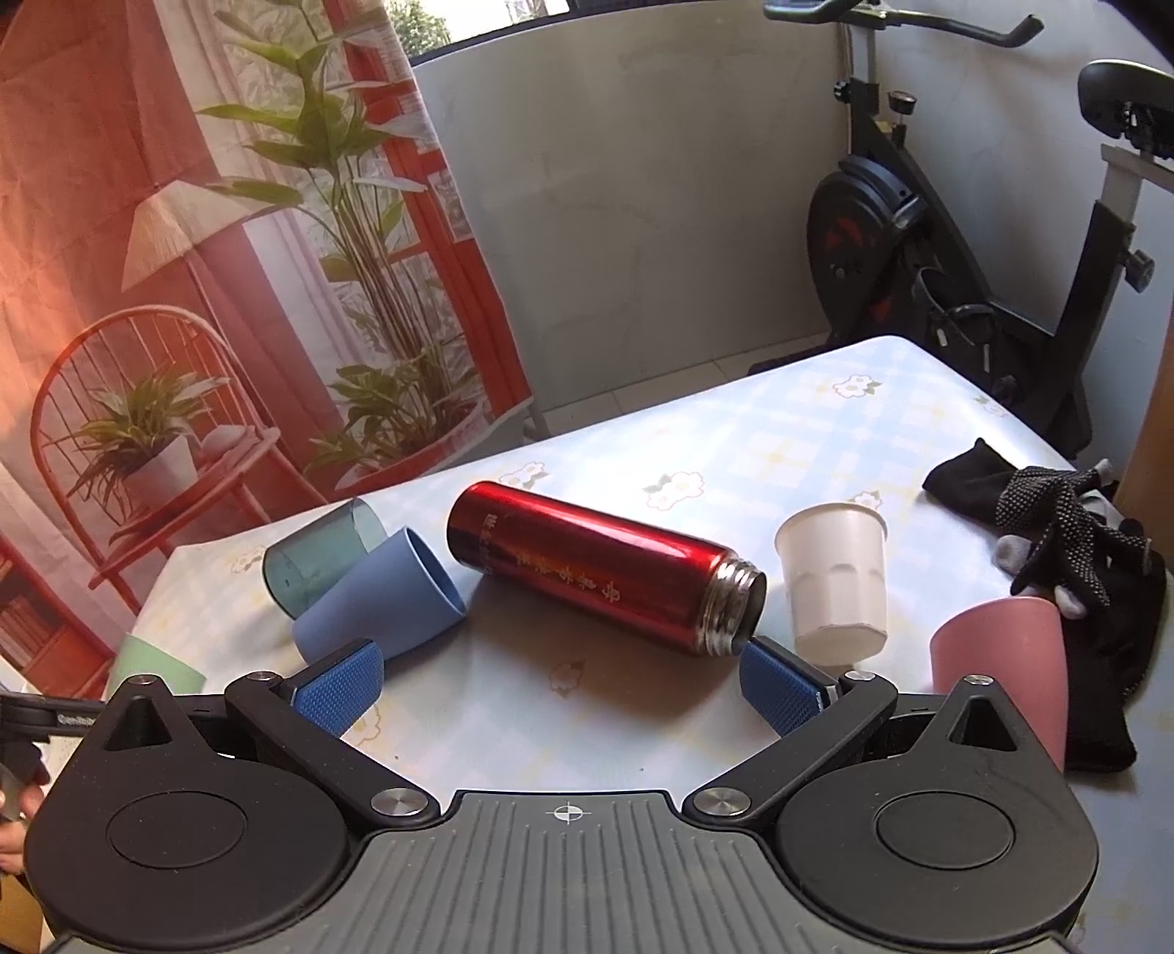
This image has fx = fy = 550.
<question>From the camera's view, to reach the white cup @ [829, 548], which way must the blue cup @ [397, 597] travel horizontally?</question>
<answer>Right</answer>
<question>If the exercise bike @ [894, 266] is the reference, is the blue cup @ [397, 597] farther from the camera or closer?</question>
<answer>Closer</answer>
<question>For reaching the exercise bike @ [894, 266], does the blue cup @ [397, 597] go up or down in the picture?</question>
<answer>Up</answer>
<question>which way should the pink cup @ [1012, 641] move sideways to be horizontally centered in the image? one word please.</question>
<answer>Left</answer>
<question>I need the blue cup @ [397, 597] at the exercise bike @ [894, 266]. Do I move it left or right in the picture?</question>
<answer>Right</answer>
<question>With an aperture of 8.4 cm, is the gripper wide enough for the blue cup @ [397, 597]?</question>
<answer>Yes</answer>
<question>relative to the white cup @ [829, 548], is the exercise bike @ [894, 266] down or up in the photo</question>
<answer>Up</answer>
